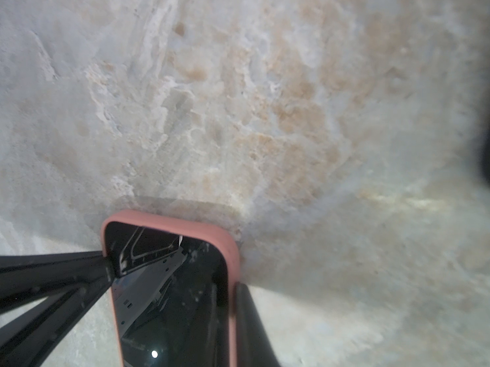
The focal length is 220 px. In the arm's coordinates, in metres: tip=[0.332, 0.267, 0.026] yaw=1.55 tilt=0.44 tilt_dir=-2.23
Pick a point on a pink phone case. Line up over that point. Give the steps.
Pink phone case: at (166, 219)
Going straight down, the gripper lands at: (224, 294)
Offset right in the image: about -0.033 m
Offset up in the image: about 0.024 m
Image right, in the arm's axes = (cos(yaw), sin(yaw)) = (cos(1.55), sin(1.55)) = (0.021, 1.000)
Image up, in the arm's axes = (-sin(yaw), cos(yaw)) = (-1.000, 0.021)
Move = offset right * image right + offset up * image up = -0.033 * (0.021, 1.000) + 0.024 * (-1.000, 0.021) = (-0.025, -0.032) m
Target = tip + move = (0.332, 0.267) + (-0.025, -0.032) = (0.307, 0.235) m
Distance to move = sqrt((-0.025)^2 + (-0.032)^2) = 0.041 m
Already lined up (within 0.02 m)? 0.041 >= 0.02, so no
